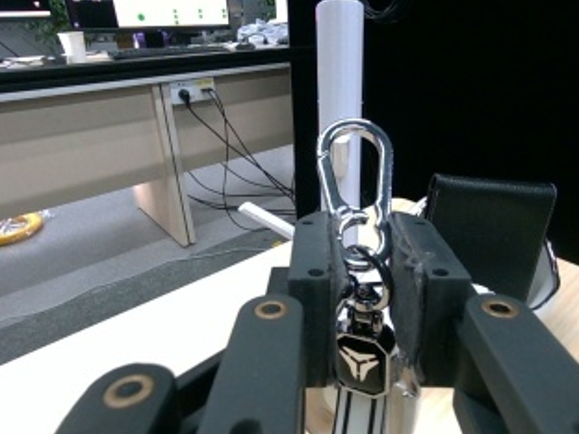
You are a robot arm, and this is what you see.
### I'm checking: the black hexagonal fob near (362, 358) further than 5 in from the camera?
no

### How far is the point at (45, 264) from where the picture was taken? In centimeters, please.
It's 169.3 cm away.

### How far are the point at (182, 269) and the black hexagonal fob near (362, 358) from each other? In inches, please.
About 61.9 in, straight-line.

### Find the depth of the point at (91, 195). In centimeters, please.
I'd say 145.6 cm.

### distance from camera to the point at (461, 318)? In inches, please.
Estimated at 2.9 in.

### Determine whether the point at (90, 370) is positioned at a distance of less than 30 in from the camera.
yes

